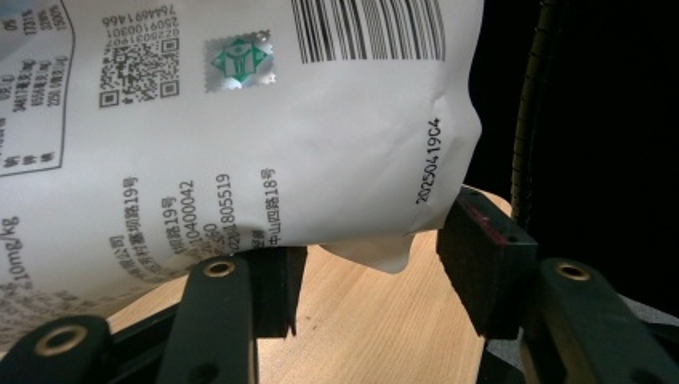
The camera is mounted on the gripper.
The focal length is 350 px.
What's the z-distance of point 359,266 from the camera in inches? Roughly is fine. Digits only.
10
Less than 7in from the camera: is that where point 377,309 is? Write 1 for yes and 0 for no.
0
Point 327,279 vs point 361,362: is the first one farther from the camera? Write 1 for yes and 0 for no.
1
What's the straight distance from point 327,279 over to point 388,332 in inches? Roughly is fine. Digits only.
2
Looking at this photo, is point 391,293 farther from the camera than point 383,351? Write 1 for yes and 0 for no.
1
